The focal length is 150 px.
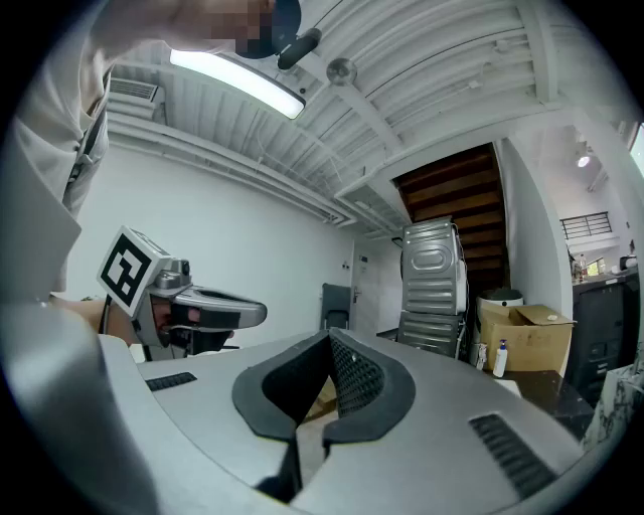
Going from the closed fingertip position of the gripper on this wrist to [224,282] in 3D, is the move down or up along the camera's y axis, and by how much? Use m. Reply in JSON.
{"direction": "down", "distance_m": 0.254}

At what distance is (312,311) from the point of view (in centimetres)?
226.2

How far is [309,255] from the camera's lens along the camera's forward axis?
7.831 ft

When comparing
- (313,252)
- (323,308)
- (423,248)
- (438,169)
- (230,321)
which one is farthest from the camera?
(313,252)

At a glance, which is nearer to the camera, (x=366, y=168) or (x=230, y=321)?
(x=230, y=321)

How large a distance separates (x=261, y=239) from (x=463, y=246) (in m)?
2.965

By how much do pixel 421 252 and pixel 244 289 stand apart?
1.969 metres

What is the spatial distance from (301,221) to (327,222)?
54.9cm

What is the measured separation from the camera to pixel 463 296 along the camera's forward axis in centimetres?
92.6

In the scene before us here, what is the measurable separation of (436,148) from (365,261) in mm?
2534

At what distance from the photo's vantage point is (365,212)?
95.01 inches

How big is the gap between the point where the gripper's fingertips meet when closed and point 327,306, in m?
2.263

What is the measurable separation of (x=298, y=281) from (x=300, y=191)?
126.8 cm

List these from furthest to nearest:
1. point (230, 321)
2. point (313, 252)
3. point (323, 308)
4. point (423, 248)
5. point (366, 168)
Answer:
point (313, 252) > point (323, 308) > point (366, 168) > point (423, 248) > point (230, 321)

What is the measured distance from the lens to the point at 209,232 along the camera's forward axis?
1.530 meters

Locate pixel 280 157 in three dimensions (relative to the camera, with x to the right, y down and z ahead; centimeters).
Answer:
(-63.2, -131.5, 176.4)

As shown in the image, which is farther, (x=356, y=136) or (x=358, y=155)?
(x=358, y=155)

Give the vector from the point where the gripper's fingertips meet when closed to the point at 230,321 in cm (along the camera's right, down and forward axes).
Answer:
(-10.0, 1.9, 3.7)

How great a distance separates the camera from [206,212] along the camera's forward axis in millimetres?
1525

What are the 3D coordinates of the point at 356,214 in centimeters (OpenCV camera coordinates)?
(55.1, -78.7, 279.8)

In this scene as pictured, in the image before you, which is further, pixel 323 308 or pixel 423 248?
pixel 323 308

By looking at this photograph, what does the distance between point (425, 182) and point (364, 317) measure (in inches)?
106.64

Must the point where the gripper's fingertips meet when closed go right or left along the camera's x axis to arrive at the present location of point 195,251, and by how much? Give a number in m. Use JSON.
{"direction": "left", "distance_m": 1.494}

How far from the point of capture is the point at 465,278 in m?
1.012

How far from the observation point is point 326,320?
220.0 centimetres

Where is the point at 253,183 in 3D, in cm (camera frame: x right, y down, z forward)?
(-98.4, -95.8, 177.2)

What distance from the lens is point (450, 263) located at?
1.027m
